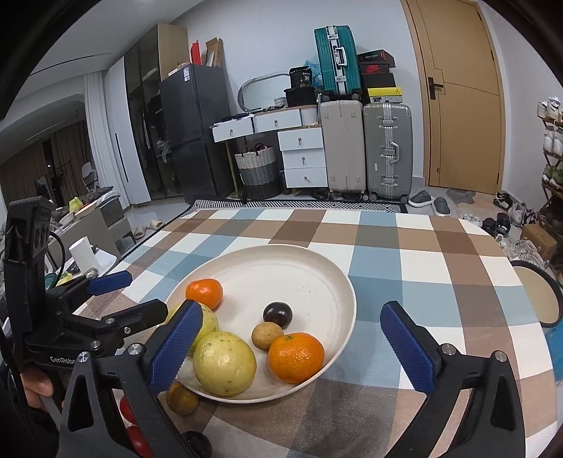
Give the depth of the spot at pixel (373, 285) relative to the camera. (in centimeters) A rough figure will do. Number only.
22
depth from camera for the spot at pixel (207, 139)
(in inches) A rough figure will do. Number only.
64
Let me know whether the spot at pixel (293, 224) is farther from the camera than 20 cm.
Yes
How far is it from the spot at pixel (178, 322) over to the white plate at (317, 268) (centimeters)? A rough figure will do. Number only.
18
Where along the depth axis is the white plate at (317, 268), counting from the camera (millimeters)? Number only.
241
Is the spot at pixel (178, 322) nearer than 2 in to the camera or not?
No
